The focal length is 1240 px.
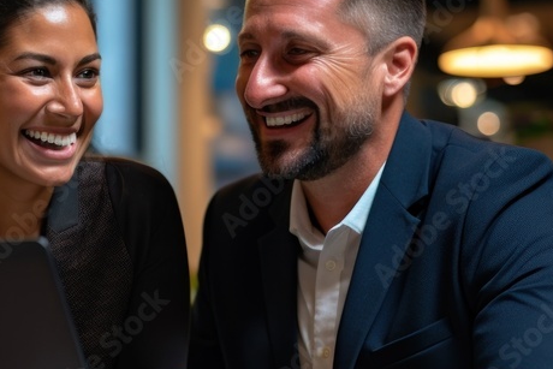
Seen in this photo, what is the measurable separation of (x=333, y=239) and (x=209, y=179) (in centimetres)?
804

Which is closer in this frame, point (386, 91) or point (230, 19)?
point (386, 91)

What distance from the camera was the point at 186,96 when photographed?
9380 millimetres

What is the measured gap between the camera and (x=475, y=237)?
4.86ft

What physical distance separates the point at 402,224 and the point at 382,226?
24mm

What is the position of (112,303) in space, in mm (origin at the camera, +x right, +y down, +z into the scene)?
(-233, 169, 1748)

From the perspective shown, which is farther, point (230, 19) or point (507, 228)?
point (230, 19)

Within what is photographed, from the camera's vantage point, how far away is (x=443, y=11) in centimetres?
1149

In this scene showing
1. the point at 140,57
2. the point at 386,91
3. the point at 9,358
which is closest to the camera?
the point at 9,358

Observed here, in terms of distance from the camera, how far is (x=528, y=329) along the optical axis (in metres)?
1.34

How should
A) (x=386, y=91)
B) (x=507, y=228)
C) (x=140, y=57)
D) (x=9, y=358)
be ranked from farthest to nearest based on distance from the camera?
(x=140, y=57) > (x=386, y=91) > (x=507, y=228) > (x=9, y=358)

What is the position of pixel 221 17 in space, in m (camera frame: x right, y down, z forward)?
(-0.41, -1.26, 9.35)

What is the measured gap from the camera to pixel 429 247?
1.52 meters

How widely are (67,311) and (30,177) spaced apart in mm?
847

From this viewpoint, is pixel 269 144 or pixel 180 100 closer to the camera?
pixel 269 144

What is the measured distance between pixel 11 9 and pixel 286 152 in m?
0.48

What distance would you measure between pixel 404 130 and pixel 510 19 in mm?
5274

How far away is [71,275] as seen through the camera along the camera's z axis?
1.74 meters

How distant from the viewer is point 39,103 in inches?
69.5

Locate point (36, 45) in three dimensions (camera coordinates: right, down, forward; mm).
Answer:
(-349, -204, 1787)

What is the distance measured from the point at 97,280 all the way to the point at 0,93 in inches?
12.2

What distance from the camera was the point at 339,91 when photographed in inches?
65.7

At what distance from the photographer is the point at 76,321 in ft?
5.67
